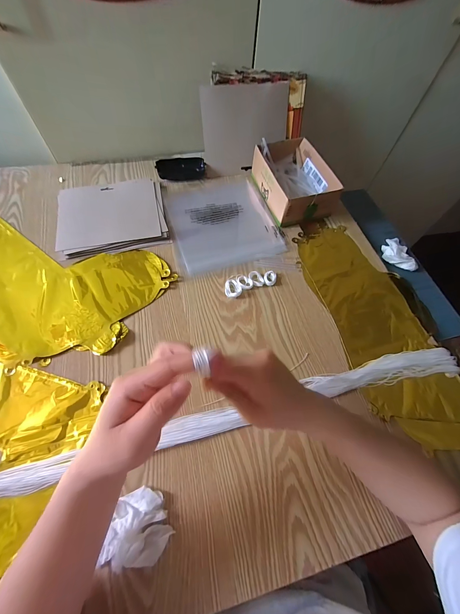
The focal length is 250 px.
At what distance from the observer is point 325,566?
0.956 ft

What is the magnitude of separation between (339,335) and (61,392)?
43.7 centimetres

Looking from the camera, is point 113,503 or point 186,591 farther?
point 186,591

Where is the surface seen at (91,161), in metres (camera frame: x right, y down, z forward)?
(-0.339, -0.354, 0.619)

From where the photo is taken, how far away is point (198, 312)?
17.16 inches

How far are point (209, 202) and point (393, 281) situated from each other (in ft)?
1.374

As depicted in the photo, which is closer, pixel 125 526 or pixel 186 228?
pixel 125 526

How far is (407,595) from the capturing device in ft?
1.275

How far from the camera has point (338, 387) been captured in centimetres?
37.2

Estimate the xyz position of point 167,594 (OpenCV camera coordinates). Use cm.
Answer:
(-6.7, 31.0, 27.4)

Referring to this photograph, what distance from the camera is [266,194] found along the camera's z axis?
562 millimetres

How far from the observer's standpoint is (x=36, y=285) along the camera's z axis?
1.463 ft

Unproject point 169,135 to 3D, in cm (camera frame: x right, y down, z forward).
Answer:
(-16.1, -45.5, 67.2)

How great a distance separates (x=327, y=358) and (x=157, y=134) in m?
0.684

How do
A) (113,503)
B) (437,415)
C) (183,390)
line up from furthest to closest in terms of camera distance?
(437,415)
(113,503)
(183,390)

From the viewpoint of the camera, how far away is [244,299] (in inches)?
17.83

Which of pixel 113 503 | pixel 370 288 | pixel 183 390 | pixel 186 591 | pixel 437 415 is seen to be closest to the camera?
pixel 183 390

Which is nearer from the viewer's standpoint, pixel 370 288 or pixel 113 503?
pixel 113 503

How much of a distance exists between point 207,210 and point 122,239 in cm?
18.7

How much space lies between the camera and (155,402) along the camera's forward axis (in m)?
0.172

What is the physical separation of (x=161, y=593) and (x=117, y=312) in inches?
13.95

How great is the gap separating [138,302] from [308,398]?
31.5 centimetres

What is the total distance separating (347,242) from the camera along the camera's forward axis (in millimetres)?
527
